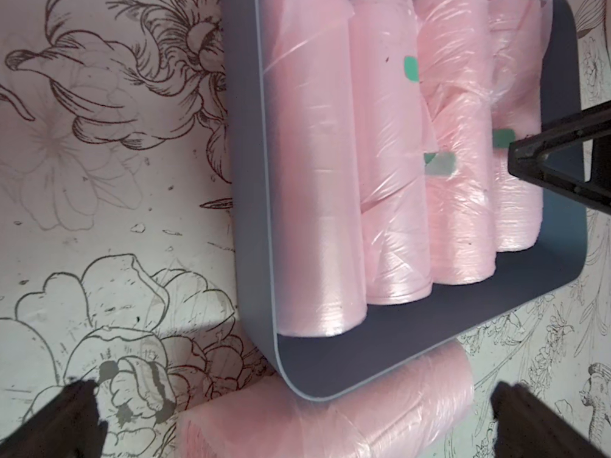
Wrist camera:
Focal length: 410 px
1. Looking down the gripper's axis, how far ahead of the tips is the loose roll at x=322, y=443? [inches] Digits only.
1.1
